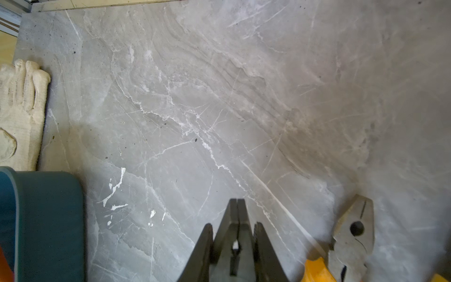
Which way should the pliers at (353, 244) slide to get closer to the centre of the photo, left or right?
Answer: left
When the gripper slides sideways to push the pliers at (353, 244), which side of the gripper trails, left or right, from the camera's view?
Answer: left
